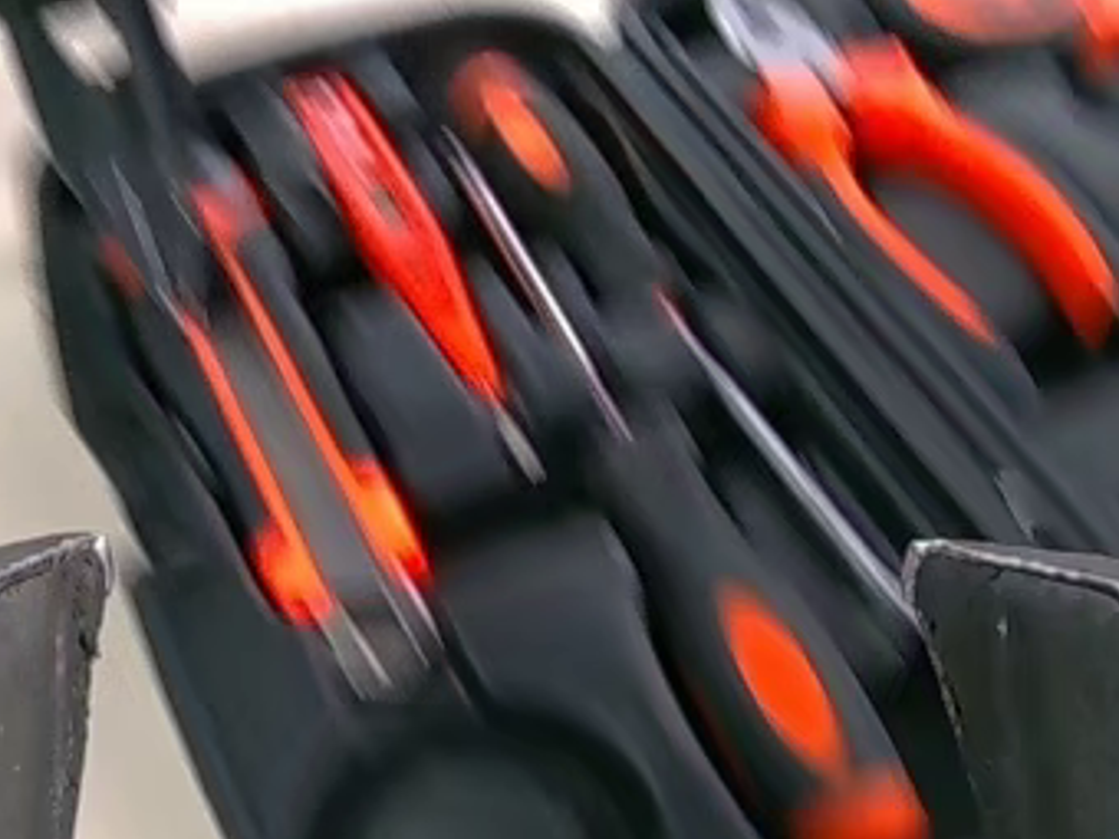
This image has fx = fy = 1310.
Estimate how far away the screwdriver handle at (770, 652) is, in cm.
22.4
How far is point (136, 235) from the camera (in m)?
0.273
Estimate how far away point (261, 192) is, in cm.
30.0
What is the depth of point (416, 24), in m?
0.330
